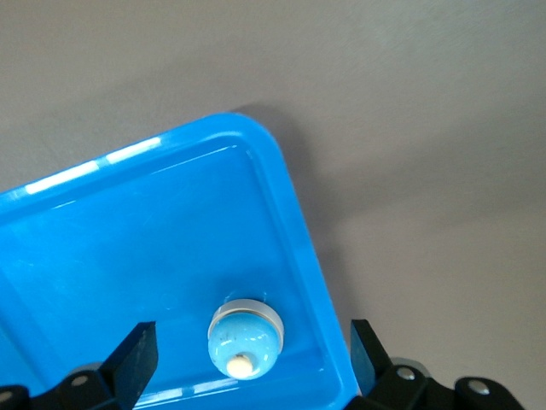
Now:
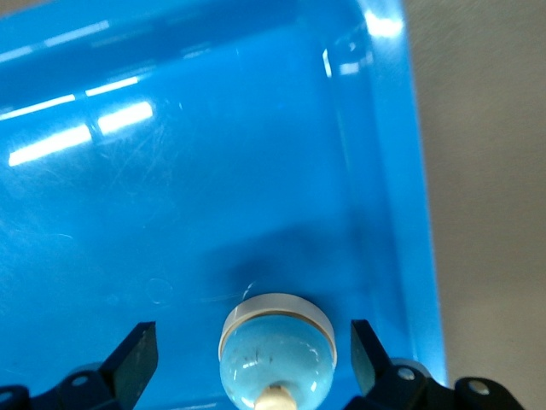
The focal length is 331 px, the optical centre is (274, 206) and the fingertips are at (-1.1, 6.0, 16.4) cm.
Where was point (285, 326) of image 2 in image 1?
[246, 319]
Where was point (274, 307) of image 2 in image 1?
[240, 308]
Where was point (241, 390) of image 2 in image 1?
[220, 359]
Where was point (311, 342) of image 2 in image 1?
[263, 328]
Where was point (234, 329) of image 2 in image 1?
[216, 321]
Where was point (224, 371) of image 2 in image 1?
[210, 349]
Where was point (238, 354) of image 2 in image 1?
[217, 336]
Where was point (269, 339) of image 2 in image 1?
[236, 327]
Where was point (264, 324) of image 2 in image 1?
[233, 318]
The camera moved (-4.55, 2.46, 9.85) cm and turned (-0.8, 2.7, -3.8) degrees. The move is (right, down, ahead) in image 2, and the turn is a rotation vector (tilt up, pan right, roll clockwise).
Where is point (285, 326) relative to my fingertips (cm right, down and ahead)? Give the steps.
Same point in image 1: (246, 319)
Lens distortion: small
Corrected for the turn = (246, 319) rotated by (0.8, -2.7, 3.8) degrees = (223, 312)
Shift in x = 223 - 285 = -62 px
Pixels from centre = 223 - 274 = -51 px
Depth = (focal length * move right - pixels from centre * move ahead) / shift = (331 * (-4.55) - (-51) * 9.85) / (-62) = (-1506.05 - (-502.35)) / (-62) = -1003.7 / (-62) = 16.2 cm
Right of the camera = (x - centre x) * depth / focal length = (285 - 274) * 16.2 / 331 = 0.5 cm
Down from the camera = (y - centre y) * depth / focal length = (326 - 206) * 16.2 / 331 = 5.9 cm
From the fingertips = (right, down, depth) - fingertips = (0.5, 5.9, 16.2) - (-1.1, 6.0, 16.4) = (1.6, -0.1, -0.2) cm
Is that point where the fingertips would close? yes
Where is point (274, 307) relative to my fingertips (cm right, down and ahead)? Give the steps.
Same point in image 1: (240, 308)
Lens distortion: small
Corrected for the turn = (240, 308) rotated by (0.8, -2.7, 3.8) degrees = (218, 301)
Shift in x = 218 - 274 = -56 px
Pixels from centre = 218 - 274 = -56 px
Depth = (focal length * move right - pixels from centre * move ahead) / shift = (331 * (-4.55) - (-56) * 9.85) / (-56) = (-1506.05 - (-551.6)) / (-56) = -954.45 / (-56) = 17.0 cm
Right of the camera = (x - centre x) * depth / focal length = (274 - 274) * 17.0 / 331 = 0.0 cm
Down from the camera = (y - centre y) * depth / focal length = (307 - 206) * 17.0 / 331 = 5.2 cm
From the fingertips = (right, down, depth) - fingertips = (0.0, 5.2, 17.0) - (-1.1, 6.0, 16.4) = (1.1, -0.8, 0.6) cm
Is that point where the fingertips would close? maybe
